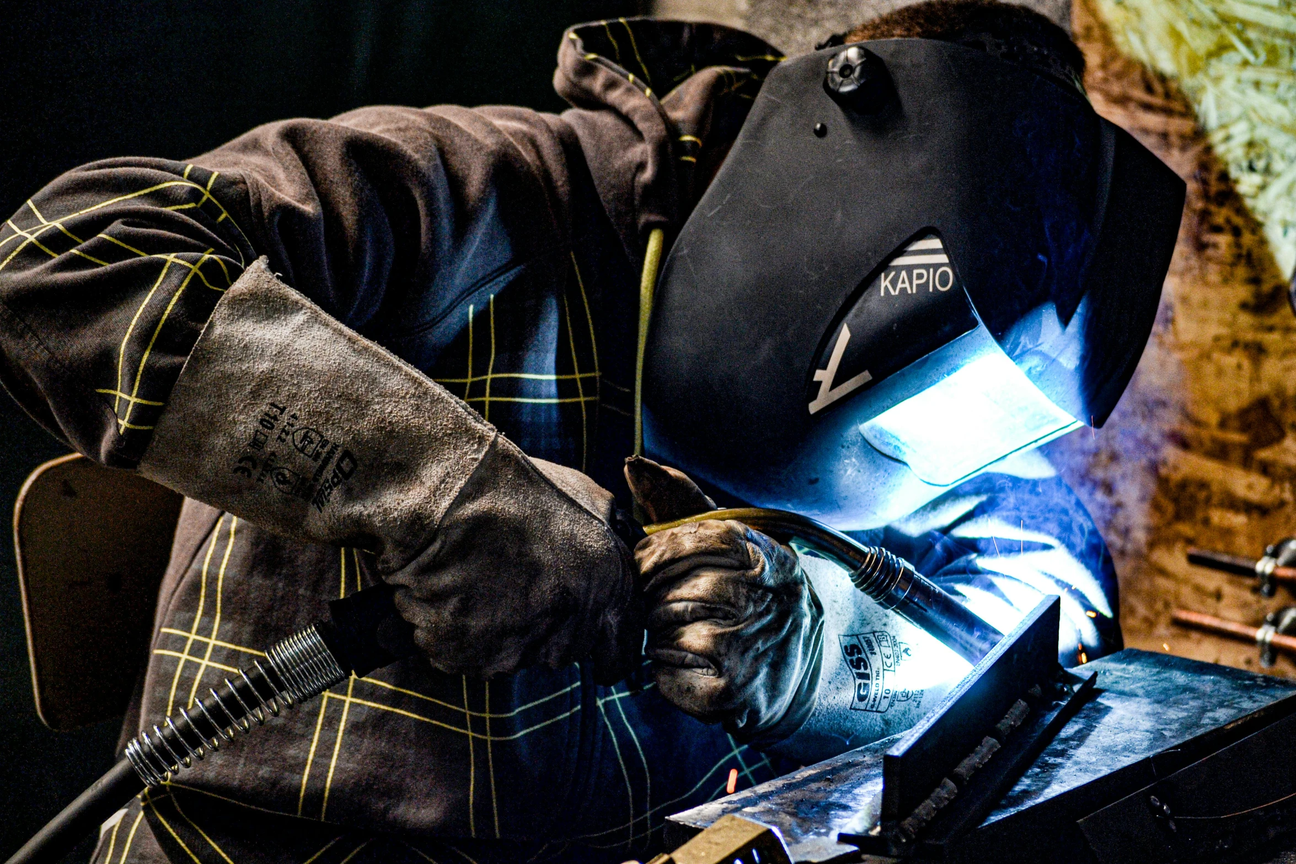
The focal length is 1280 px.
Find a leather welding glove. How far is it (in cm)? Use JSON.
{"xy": [397, 488], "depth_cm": 64.7}
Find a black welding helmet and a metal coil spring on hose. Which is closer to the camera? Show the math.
Black welding helmet: at (904, 280), depth ≈ 78.6 cm
Metal coil spring on hose: at (237, 705), depth ≈ 67.6 cm
Depths: 67.6 < 78.6
Closer to the camera: metal coil spring on hose
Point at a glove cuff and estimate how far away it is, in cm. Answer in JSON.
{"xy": [311, 427], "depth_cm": 64.0}
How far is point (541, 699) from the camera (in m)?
0.864
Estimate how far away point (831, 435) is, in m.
0.829
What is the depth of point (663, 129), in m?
0.893
